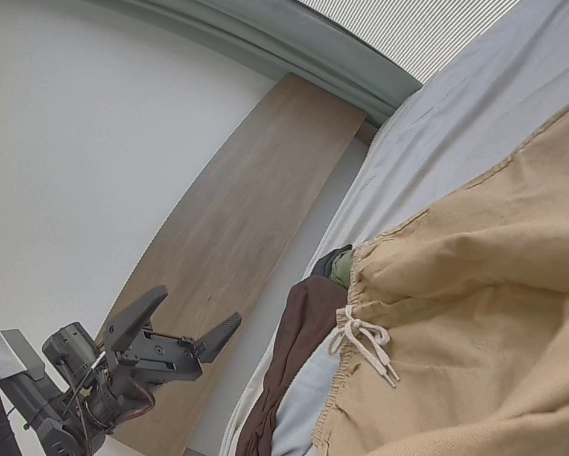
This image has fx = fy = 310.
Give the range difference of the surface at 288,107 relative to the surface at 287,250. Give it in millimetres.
228 mm
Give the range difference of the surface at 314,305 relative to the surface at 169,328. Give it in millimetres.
-379 mm
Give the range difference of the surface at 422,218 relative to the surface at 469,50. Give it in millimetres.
-402 mm
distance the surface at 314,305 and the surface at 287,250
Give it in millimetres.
557 mm
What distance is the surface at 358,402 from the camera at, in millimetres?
269 mm
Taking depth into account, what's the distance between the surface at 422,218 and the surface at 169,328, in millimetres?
787 mm
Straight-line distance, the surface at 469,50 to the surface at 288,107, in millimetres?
704 mm
